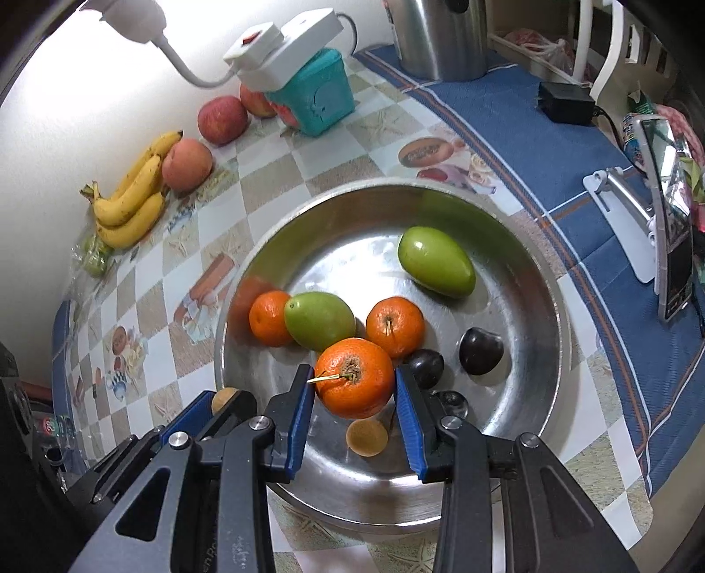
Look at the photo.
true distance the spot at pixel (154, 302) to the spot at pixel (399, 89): 385 mm.
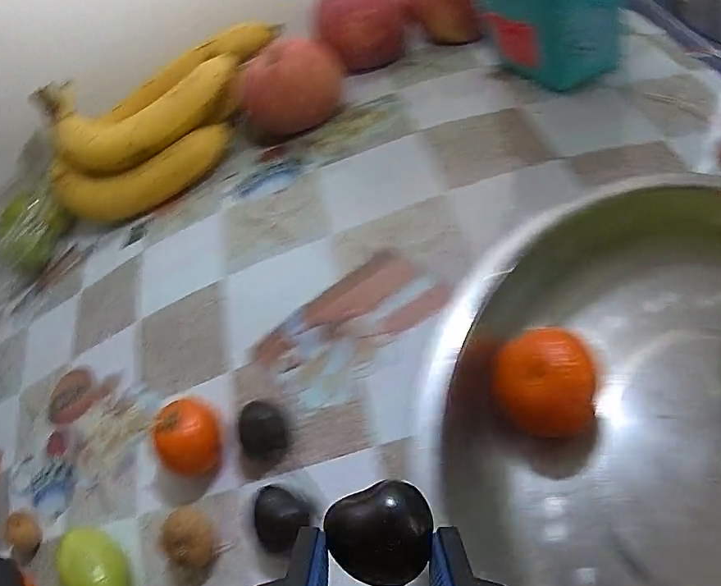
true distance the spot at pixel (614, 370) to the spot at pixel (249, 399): 163 mm.
